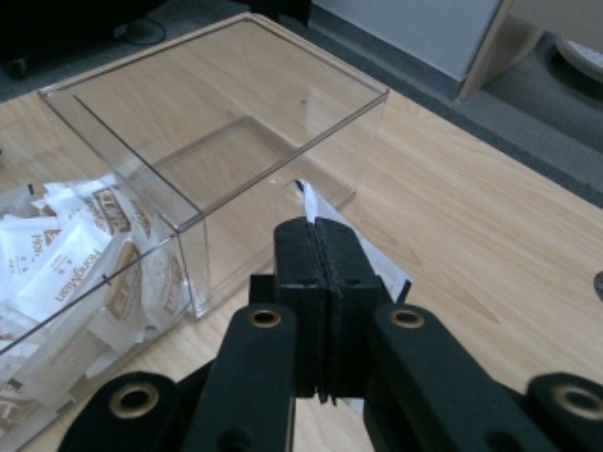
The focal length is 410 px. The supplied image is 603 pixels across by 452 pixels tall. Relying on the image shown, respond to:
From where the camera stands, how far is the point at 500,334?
12.42 inches

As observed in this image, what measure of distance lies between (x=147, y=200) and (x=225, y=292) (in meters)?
0.094

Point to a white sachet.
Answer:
[383, 266]

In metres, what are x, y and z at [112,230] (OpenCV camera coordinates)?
(-0.126, 0.003, 0.265)

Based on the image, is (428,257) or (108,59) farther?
(108,59)

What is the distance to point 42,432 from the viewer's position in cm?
23.6

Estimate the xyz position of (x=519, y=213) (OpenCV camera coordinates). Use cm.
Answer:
(20.3, -1.1, 39.6)

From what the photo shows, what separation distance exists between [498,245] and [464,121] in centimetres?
125.2

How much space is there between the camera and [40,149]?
35.9 cm

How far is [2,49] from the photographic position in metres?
1.263

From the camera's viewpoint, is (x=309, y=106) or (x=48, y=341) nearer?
(x=48, y=341)

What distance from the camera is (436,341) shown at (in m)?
0.065

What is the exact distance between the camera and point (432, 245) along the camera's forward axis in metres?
0.360

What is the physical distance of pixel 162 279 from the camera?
264mm

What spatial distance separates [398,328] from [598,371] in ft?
1.053

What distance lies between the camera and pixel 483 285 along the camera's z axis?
0.341 metres

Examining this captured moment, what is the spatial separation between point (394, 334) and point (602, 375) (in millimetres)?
324

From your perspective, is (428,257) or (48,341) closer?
(48,341)

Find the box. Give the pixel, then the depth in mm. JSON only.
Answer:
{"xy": [206, 153], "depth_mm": 398}
